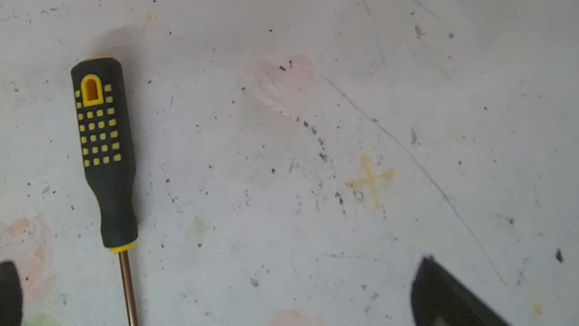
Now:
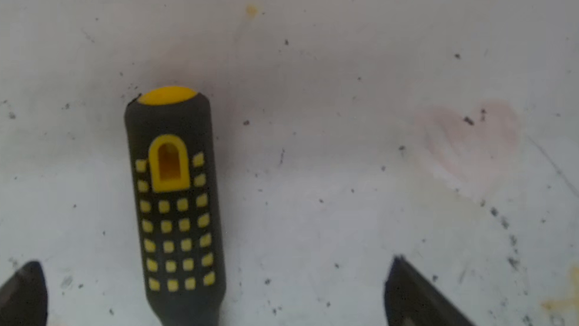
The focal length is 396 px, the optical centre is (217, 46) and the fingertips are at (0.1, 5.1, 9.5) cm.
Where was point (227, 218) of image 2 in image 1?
[139, 138]
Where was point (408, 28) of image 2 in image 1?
[240, 17]
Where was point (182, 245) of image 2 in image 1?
[100, 137]
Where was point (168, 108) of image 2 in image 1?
[92, 62]
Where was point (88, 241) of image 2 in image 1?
[58, 163]
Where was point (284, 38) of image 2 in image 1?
[168, 30]
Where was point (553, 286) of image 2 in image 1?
[351, 170]
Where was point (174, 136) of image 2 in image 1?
[94, 75]
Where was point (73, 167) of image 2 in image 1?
[50, 117]
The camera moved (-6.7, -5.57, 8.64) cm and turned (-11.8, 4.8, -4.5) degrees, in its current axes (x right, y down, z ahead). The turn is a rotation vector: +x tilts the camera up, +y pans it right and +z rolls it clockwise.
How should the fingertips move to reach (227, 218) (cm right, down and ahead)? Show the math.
Match in image 1: (139, 138)
Lens distortion: small
Without the rotation = (139, 138) rotated by (11.8, -4.8, 4.5) degrees = (102, 48)
Parallax in y = 48 − 218 = -170 px
Pixels from centre = 48 − 46 = 2 px
Depth = (focal length × move down − pixels from centre × move ahead) / parallax = (396 × (-5.57) − 2 × 8.64) / (-170) = (-2205.72 − 17.28) / (-170) = -2223 / (-170) = 13.1 cm
Right of the camera ≈ 0.3 cm
Down from the camera ≈ 5.3 cm
Offset = (right, down, depth) − fingertips = (0.3, 5.3, 13.1) − (0.1, 5.1, 9.5) = (0.2, 0.2, 3.6) cm
Is that point where the fingertips would close? no
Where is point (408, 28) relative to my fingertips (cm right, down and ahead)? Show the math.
Match in image 1: (240, 17)
Lens distortion: small
Without the rotation = (240, 17) rotated by (11.8, -4.8, 4.5) degrees = (213, -67)
Parallax in x = 213 − 408 = -195 px
Pixels from centre = 213 − 217 = -4 px
Depth = (focal length × move right − pixels from centre × move ahead) / parallax = (396 × (-6.7) − (-4) × 8.64) / (-195) = (-2653.2 − (-34.56)) / (-195) = -2618.64 / (-195) = 13.4 cm
Right of the camera = (x − centre x) × depth / focal length = (408 − 217) × 13.4 / 396 = 6.5 cm
Down from the camera = (y − centre y) × depth / focal length = (28 − 46) × 13.4 / 396 = -0.6 cm
Offset = (right, down, depth) − fingertips = (6.5, -0.6, 13.4) − (0.1, 5.1, 9.5) = (6.4, -5.7, 3.9) cm
Is that point where the fingertips would close? no
